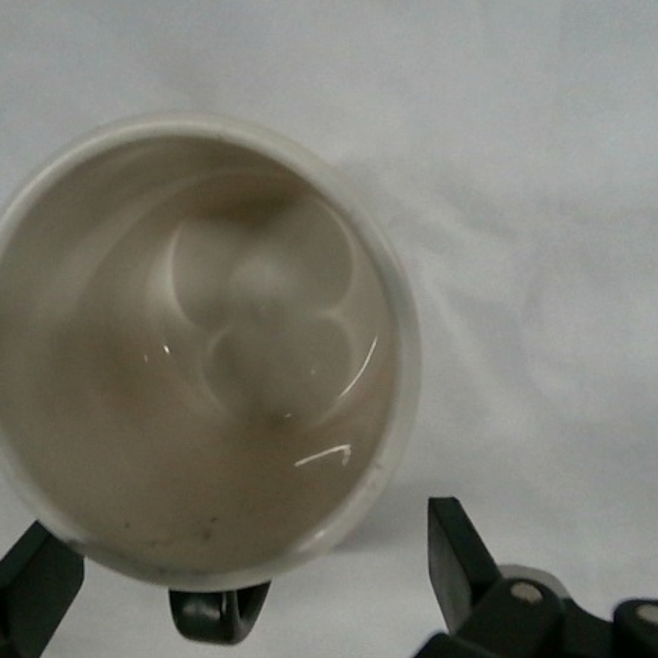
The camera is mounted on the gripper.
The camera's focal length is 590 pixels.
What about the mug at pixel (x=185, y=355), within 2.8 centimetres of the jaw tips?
No
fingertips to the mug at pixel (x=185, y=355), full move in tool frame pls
2.2 centimetres left, 4.0 centimetres up, 2.1 centimetres forward
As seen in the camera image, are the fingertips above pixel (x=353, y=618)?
Yes
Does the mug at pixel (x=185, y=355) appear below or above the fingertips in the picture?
Above
